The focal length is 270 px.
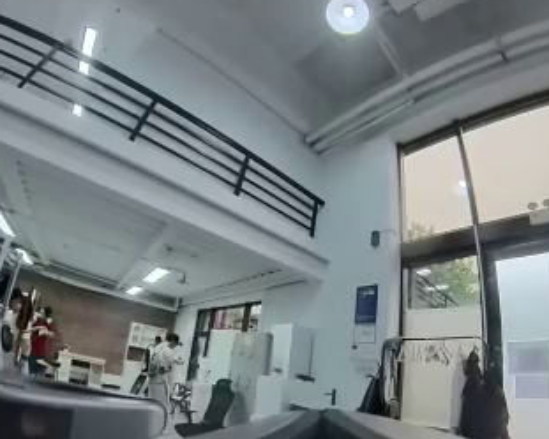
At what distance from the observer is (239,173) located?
341.5cm

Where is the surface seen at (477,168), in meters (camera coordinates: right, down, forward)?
(2.416, -0.736, 2.717)

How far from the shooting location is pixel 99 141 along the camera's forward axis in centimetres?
224.0

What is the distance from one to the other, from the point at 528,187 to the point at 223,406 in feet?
15.239

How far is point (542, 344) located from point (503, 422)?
815mm

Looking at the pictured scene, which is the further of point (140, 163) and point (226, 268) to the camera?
point (226, 268)

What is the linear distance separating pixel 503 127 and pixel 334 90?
2.788m

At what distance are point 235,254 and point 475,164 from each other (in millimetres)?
3469

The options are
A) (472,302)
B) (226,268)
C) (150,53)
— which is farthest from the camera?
(226,268)

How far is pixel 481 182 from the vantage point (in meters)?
2.609

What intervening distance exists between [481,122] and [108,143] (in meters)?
4.248

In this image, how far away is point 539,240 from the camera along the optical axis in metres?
1.807

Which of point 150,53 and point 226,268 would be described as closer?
point 150,53

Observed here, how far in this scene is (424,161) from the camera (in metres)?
3.444

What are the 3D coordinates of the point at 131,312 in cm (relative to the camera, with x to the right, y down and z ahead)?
(-358.7, 214.3, 605.7)

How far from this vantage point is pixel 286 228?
328.5 cm

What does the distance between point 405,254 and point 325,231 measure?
1294mm

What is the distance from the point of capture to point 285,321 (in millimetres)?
3783

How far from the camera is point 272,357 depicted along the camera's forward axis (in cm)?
318.7

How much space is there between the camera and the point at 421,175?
133.18 inches

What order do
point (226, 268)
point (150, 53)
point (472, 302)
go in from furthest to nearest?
point (226, 268) > point (150, 53) > point (472, 302)

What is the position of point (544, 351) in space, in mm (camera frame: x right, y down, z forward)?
(2302, 1039, 1376)

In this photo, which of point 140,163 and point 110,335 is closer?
point 140,163
